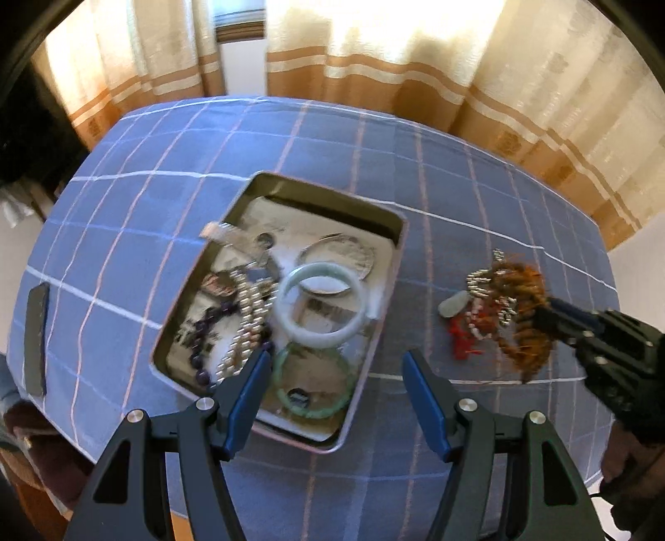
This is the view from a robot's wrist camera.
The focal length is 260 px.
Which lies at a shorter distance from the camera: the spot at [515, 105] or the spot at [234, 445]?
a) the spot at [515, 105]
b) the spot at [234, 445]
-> b
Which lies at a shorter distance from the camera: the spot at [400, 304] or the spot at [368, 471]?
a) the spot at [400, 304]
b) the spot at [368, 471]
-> b
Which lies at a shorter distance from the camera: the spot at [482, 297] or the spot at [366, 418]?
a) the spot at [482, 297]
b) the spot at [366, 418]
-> b
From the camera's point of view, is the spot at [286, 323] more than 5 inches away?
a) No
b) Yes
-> b
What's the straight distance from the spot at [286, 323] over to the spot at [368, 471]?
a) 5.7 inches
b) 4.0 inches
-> a
